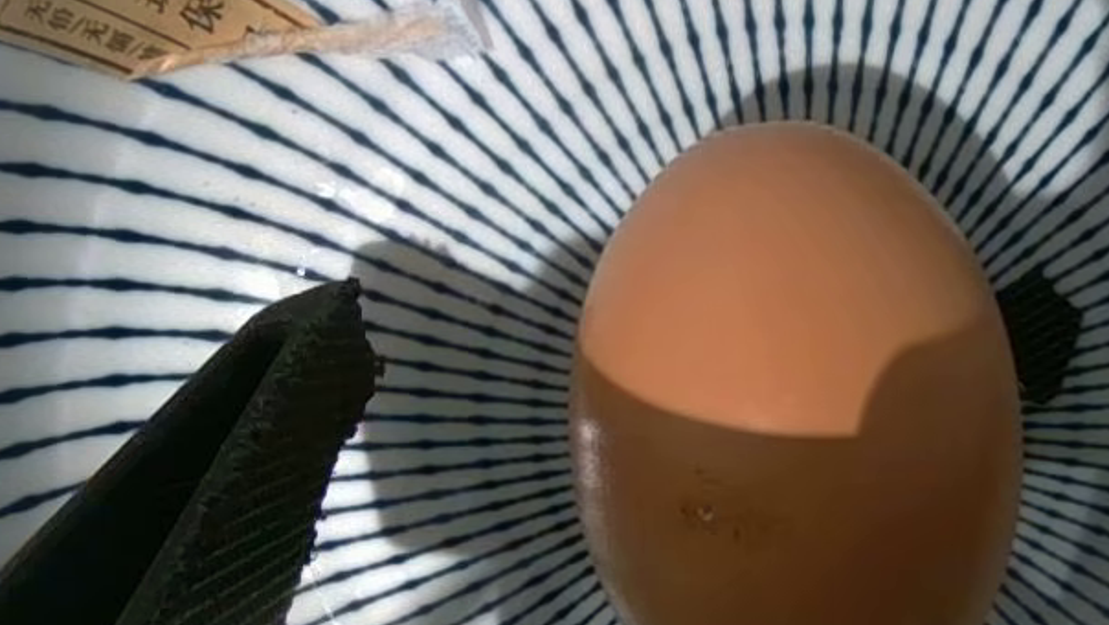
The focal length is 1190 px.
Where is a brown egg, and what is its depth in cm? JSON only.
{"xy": [797, 409], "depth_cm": 9.3}
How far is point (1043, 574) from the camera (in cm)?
14.1
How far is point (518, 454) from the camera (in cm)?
14.2
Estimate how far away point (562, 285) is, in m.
0.136
